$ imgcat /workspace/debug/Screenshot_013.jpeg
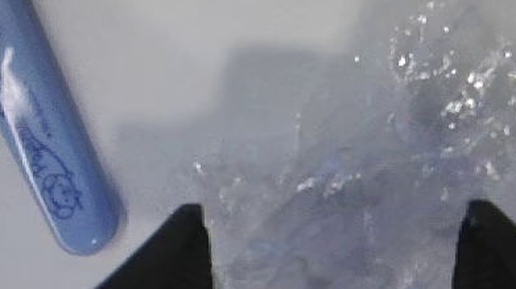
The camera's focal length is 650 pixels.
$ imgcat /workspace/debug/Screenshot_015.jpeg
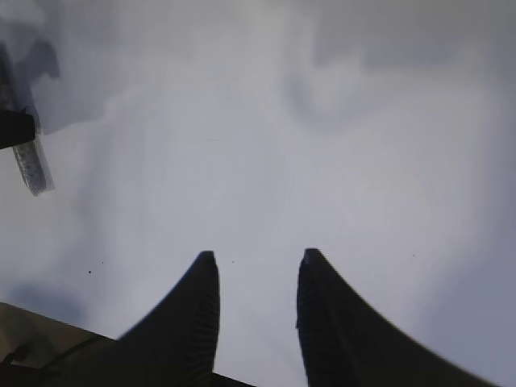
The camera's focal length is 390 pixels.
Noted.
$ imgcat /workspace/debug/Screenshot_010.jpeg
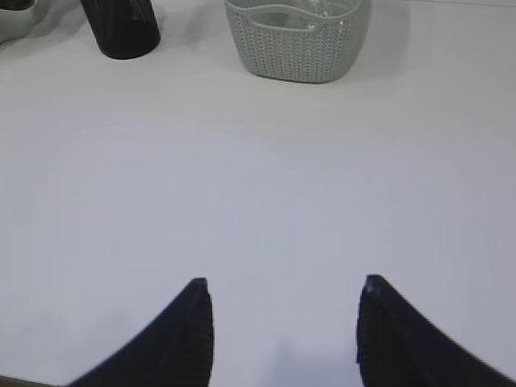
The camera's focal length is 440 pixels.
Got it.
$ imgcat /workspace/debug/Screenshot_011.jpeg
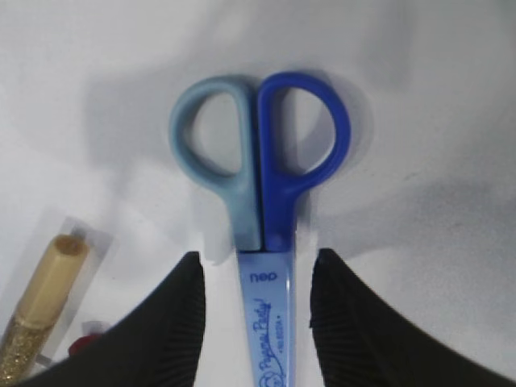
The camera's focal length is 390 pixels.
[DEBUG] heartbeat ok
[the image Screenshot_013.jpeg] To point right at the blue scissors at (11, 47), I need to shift 7.8 centimeters left and 1.5 centimeters up.
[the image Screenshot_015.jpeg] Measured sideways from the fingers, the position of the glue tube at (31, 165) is 19.2 centimeters left.
